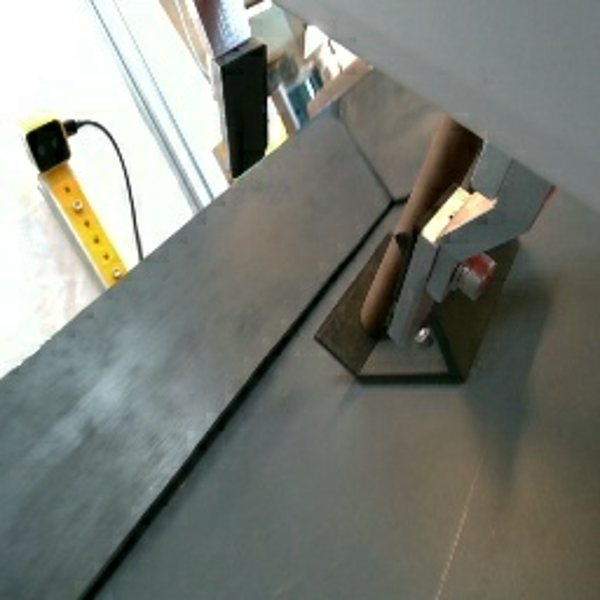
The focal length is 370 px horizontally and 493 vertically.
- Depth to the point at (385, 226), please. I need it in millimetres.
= 503
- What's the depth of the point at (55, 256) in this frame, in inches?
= 19.8
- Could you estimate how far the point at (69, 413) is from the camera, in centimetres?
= 35.0
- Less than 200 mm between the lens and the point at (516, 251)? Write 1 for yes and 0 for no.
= 0
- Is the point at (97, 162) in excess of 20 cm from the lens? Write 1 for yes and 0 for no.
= 1
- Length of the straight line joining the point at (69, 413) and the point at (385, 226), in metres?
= 0.407
